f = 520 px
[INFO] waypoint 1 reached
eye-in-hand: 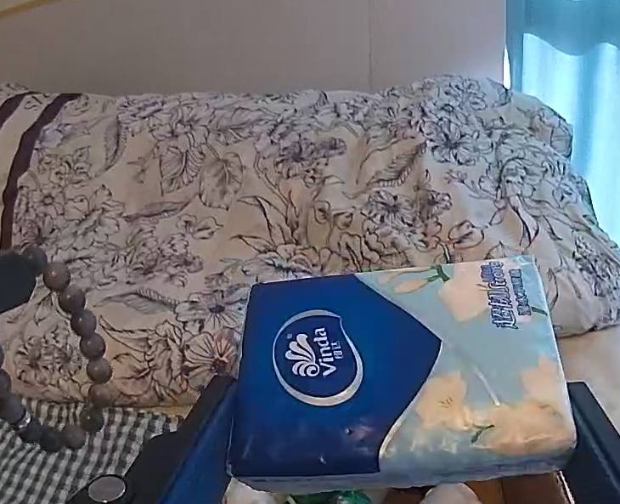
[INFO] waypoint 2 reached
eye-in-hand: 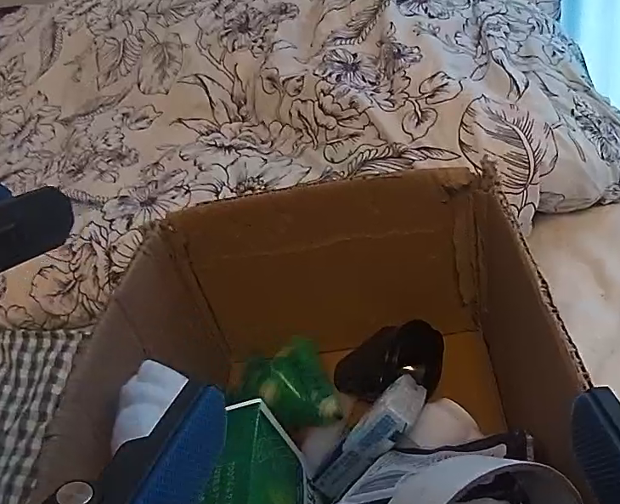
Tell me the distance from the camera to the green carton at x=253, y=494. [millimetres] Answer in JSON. {"result_mm": 225}
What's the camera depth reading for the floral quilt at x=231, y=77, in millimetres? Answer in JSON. {"result_mm": 633}
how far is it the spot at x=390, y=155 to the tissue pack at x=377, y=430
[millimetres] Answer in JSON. {"result_mm": 272}
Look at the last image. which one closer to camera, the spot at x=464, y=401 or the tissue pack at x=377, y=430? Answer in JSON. {"result": "tissue pack at x=377, y=430"}
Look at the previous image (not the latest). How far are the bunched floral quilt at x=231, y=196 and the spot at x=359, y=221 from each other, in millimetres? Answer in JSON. {"result_mm": 229}
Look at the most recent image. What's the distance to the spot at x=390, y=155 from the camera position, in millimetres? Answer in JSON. {"result_mm": 465}
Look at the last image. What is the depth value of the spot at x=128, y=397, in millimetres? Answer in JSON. {"result_mm": 244}
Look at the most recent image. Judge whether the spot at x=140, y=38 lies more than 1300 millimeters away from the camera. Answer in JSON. {"result": false}
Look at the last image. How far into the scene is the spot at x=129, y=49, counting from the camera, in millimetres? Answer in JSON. {"result_mm": 704}
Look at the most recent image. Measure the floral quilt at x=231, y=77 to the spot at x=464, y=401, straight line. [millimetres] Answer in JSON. {"result_mm": 479}
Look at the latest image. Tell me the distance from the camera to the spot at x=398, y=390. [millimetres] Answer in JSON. {"result_mm": 286}
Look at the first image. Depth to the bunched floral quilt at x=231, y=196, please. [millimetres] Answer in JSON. {"result_mm": 787}
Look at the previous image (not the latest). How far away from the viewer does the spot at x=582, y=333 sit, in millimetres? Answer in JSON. {"result_mm": 591}
